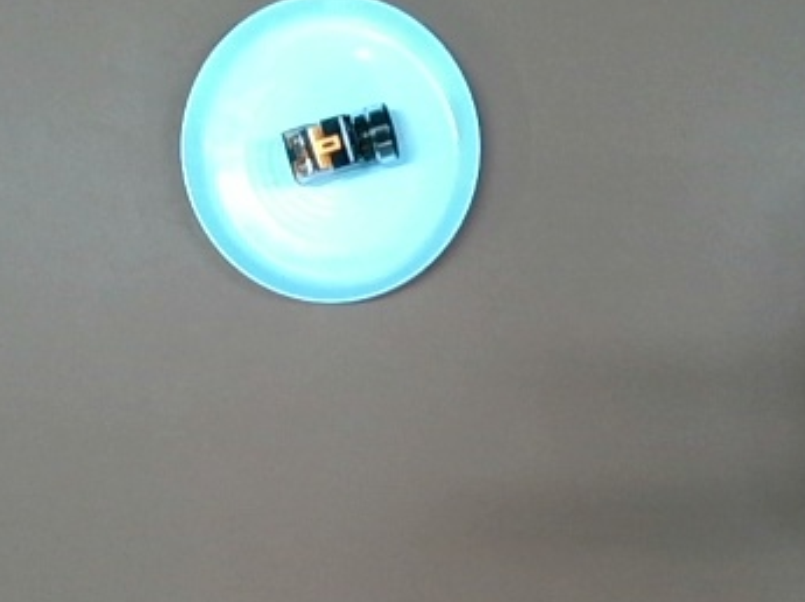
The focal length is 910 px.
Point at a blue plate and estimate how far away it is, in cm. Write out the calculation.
Pixel: (250, 215)
Edge pixels: (180, 149), (479, 149)
Span in pixels = 479 - 180 = 299 px
Physical span: about 18.5 cm
Depth = focal length * physical span / span in pixels = 910 * 18.5 / 299 = 56.3 cm
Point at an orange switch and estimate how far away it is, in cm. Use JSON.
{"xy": [344, 143], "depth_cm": 53.8}
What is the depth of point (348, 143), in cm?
53.9
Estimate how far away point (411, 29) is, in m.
0.55
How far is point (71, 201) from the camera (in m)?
0.58
